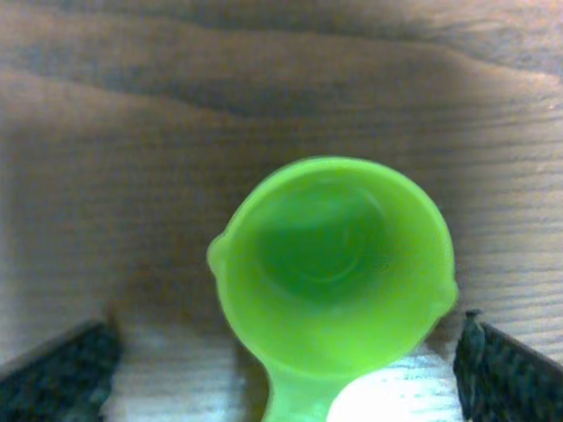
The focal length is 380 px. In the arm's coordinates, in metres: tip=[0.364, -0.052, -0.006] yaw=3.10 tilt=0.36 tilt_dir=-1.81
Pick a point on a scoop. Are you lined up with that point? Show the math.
Scoop: pixel (330, 257)
Spot straight below the gripper: (284, 346)
Gap right in the image ≈ 0.011 m
Gap up in the image ≈ 0.022 m
Image right, in the arm's axes = (cos(yaw), sin(yaw)) = (cos(3.10), sin(3.10)) = (-0.999, 0.042)
Image up, in the arm's axes = (-sin(yaw), cos(yaw)) = (-0.042, -0.999)
Move = gap right * image right + gap up * image up = 0.011 * (-0.999, 0.042) + 0.022 * (-0.042, -0.999) = (-0.012, -0.022) m
Target = tip + move = (0.364, -0.052) + (-0.012, -0.022) = (0.352, -0.074) m
Length of the move = sqrt((-0.012)^2 + (-0.022)^2) = 0.025 m
Lined up (within 0.02 m)? 0.025 >= 0.02, so no
